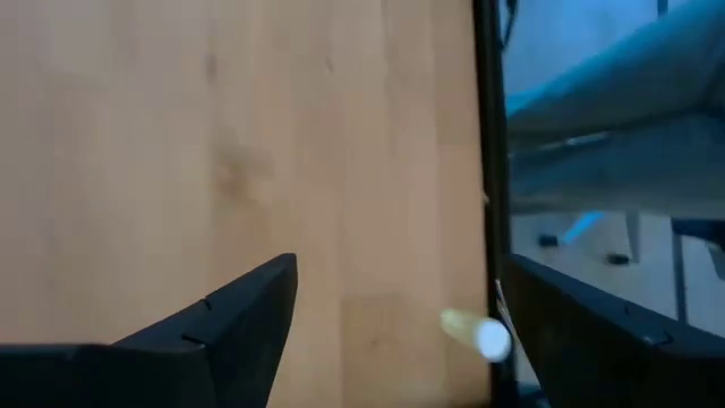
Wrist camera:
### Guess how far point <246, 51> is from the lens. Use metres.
0.276 metres

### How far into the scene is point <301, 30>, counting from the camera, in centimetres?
29.2 centimetres

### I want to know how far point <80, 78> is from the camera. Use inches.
9.4 inches

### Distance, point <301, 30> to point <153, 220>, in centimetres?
18.3 centimetres

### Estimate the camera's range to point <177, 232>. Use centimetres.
25.6 centimetres

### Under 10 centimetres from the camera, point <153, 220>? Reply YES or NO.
NO

